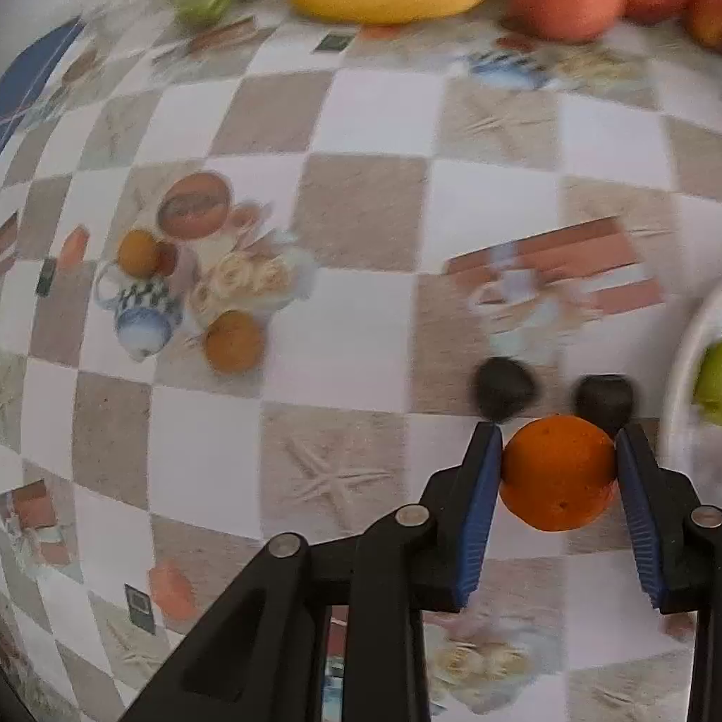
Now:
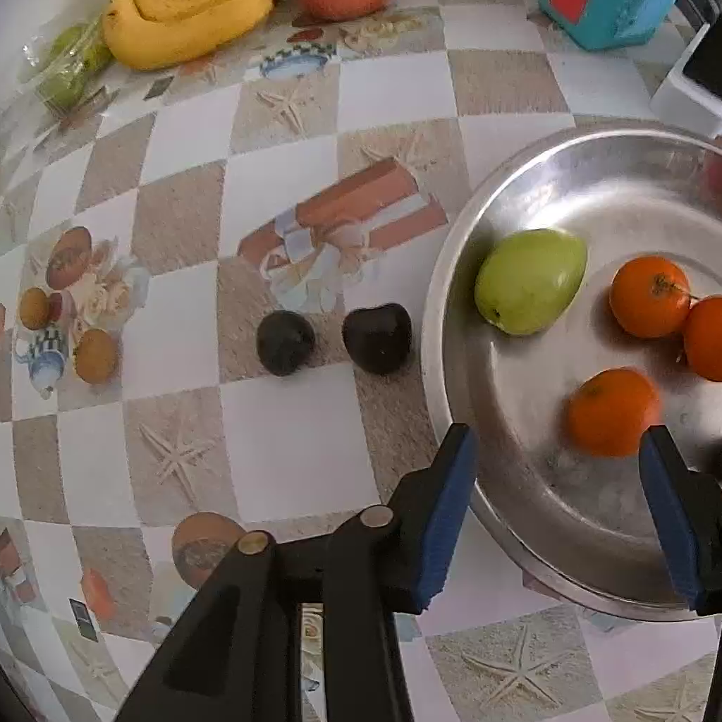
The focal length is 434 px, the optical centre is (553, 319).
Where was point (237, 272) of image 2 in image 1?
[441, 295]
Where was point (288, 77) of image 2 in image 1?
[500, 87]
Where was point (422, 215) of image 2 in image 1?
[643, 288]
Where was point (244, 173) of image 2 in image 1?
[451, 183]
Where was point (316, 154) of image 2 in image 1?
[535, 189]
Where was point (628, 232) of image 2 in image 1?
out of view
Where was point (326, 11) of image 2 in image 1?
[545, 27]
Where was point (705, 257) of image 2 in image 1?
out of view
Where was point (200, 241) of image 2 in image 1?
[391, 245]
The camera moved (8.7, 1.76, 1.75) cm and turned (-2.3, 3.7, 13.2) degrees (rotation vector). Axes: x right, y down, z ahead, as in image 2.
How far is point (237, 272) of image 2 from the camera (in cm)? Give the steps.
In image 1: (441, 295)
Lens distortion: too large to triangulate
Depth by eye ≈ 16.5 cm
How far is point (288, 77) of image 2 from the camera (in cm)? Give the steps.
In image 1: (500, 87)
Lens distortion: too large to triangulate
Depth by eye ≈ 19.8 cm
